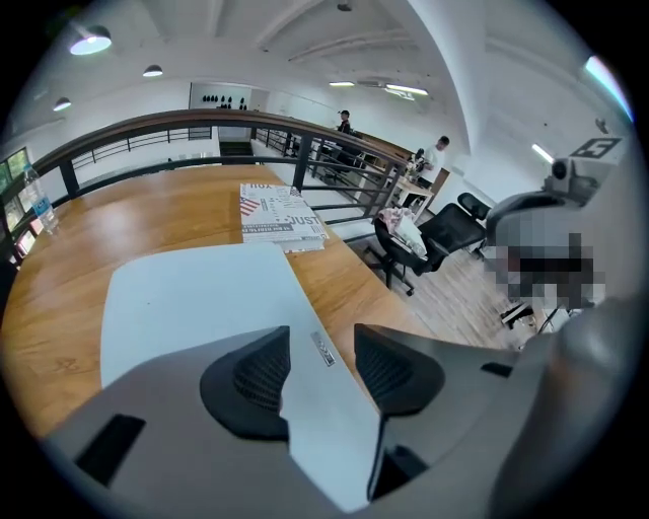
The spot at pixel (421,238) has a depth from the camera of 1.2 m.
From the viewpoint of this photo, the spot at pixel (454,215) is 1.1 m away.
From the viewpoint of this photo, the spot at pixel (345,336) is 0.2 m away.
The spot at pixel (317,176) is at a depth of 2.9 m.
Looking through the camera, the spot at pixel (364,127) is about 5.0 m away.
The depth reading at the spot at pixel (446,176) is 3.7 m.
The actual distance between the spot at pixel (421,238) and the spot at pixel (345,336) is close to 1.3 m.
